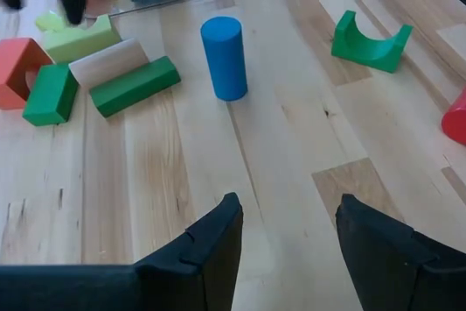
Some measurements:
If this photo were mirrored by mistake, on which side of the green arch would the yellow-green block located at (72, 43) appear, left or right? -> Right
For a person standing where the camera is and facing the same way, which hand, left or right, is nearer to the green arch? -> Right
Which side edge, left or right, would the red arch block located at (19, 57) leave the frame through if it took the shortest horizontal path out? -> Left
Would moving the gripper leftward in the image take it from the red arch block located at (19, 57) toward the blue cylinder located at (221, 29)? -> No
